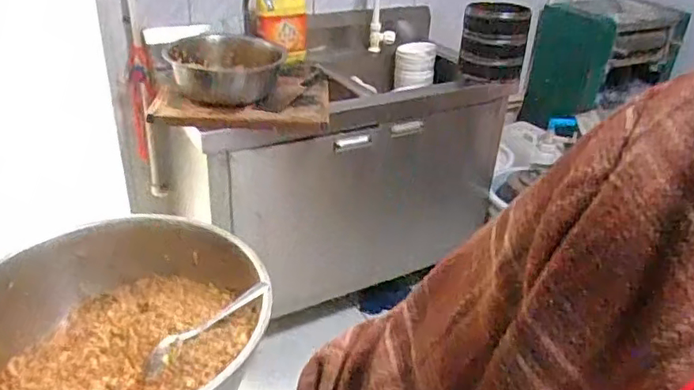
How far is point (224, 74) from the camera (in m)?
1.35
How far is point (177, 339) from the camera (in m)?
0.67
